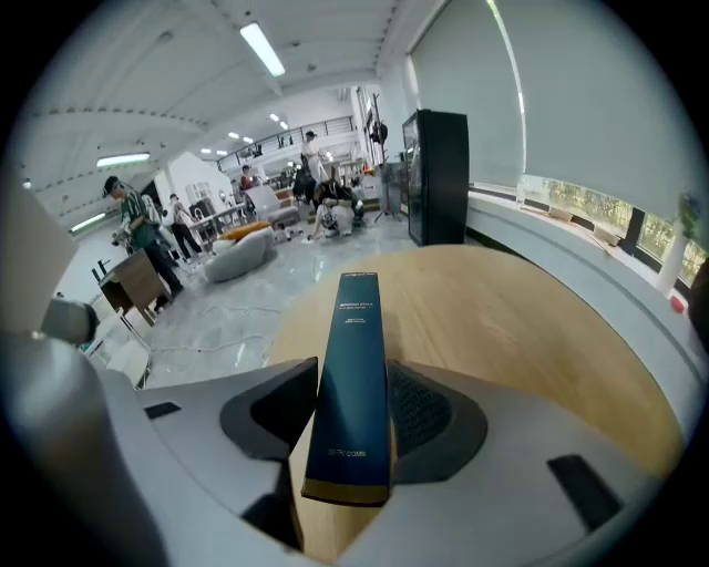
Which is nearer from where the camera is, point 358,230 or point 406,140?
point 406,140

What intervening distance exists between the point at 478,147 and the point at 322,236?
200.6cm

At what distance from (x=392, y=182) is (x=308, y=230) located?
149.8 cm

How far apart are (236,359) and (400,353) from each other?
91.3 cm

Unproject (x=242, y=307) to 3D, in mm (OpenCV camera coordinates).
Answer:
(-848, 205, 1097)

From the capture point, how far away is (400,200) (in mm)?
2421

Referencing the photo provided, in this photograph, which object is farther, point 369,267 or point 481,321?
point 369,267

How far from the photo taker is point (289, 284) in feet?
4.111

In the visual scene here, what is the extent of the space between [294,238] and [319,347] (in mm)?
2404

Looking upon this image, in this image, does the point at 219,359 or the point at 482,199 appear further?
the point at 482,199

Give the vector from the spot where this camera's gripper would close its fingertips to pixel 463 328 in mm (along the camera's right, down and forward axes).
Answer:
(139, 7, 74)

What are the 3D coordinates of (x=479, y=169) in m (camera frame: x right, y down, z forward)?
(1.190, -1.064, 1.228)

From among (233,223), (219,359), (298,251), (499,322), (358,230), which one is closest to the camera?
(499,322)

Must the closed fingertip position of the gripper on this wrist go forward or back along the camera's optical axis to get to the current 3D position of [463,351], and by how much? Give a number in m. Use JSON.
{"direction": "forward", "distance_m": 0.050}

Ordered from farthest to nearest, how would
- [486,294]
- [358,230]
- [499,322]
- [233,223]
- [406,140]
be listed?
[233,223] → [358,230] → [406,140] → [486,294] → [499,322]

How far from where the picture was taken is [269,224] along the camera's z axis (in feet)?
5.570

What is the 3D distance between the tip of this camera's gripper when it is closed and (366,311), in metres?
0.036

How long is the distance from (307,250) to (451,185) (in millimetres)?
1510

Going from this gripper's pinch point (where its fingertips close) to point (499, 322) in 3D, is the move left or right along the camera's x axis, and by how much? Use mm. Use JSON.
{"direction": "right", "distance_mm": 189}

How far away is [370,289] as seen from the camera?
0.137m

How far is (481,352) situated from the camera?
0.488 feet

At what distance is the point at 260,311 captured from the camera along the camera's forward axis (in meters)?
1.014

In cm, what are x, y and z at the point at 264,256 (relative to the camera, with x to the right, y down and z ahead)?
(-102.9, -26.3, 172.7)

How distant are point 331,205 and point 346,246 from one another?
56.0cm

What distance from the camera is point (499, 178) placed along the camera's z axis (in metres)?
1.036

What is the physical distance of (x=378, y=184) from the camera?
9.016 feet

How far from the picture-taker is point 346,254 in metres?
1.541
